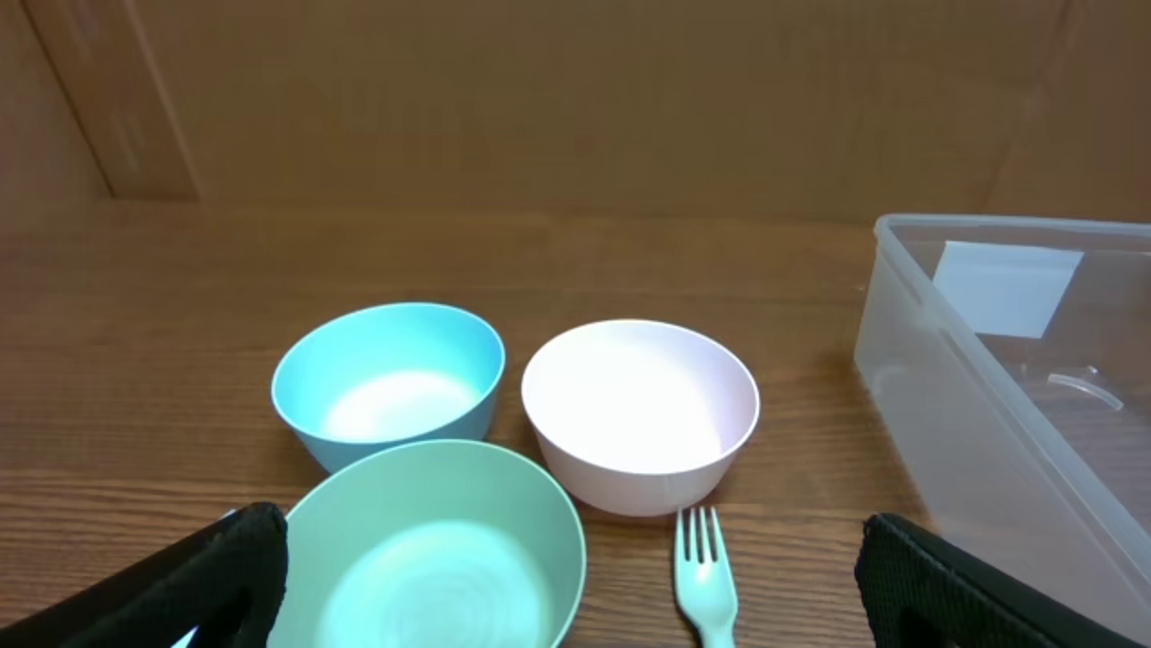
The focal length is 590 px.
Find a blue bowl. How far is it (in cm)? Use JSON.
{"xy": [385, 380], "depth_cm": 36.0}
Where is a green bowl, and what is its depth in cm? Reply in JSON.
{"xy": [437, 549], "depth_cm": 26.3}
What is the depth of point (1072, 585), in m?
0.19
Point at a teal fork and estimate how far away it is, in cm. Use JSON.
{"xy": [705, 584], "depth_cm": 24.6}
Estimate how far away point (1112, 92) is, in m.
0.51
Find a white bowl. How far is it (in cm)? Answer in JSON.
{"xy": [641, 395], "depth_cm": 34.4}
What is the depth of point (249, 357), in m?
0.39
